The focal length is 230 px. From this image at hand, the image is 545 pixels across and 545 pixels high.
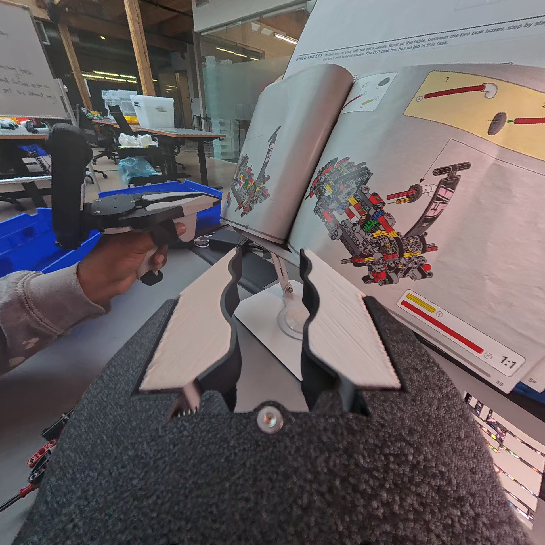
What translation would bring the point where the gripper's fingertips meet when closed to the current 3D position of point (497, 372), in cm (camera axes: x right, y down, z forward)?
(16.5, 8.8, 1.6)

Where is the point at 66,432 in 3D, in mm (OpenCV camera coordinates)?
(-48, 37, 53)

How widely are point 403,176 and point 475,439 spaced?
0.191 m

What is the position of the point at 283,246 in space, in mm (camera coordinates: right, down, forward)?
(13, -33, 288)

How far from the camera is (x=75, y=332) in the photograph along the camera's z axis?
37.0cm

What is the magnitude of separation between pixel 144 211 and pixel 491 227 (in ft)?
1.108

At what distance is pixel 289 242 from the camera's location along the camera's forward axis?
0.272 metres

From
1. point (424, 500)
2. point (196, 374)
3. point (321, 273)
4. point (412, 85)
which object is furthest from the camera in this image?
point (412, 85)

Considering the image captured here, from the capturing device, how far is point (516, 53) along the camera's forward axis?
0.567 feet

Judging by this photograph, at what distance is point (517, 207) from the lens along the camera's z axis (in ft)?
0.533

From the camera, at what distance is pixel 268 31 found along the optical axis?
13.105ft

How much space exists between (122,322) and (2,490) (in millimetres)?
215

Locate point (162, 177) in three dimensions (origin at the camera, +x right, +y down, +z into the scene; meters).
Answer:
(-1.177, -1.022, 2.454)

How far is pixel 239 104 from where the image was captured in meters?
4.769

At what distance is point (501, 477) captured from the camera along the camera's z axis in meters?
0.233

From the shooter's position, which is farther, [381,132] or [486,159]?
[381,132]

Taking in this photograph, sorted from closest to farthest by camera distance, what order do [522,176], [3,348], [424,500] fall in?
[424,500], [522,176], [3,348]

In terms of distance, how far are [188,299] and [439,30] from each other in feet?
1.042

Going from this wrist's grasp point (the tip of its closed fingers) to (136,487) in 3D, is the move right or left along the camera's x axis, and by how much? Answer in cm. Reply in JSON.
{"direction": "left", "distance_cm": 2.5}

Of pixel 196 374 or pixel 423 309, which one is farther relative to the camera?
pixel 423 309

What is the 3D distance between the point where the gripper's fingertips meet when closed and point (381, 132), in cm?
15.4

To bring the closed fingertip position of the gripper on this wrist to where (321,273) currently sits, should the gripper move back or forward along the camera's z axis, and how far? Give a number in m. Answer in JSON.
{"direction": "back", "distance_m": 0.044}

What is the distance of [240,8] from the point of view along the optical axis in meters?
3.737

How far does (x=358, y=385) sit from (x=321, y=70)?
304 mm

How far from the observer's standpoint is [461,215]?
17.6 centimetres

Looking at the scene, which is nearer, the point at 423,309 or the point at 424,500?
the point at 424,500

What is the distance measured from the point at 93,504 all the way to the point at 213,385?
0.105 ft
